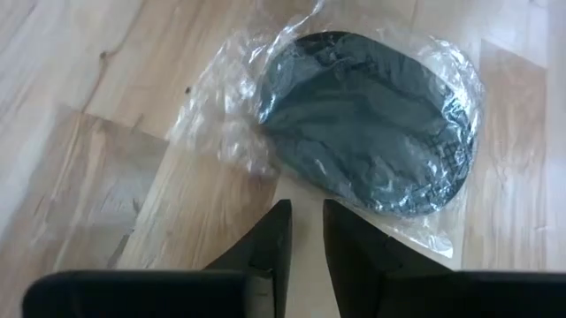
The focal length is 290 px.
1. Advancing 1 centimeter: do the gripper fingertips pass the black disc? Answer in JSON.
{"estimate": false}
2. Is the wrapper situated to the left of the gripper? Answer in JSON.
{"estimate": false}
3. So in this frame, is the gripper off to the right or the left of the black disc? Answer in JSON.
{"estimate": "left"}
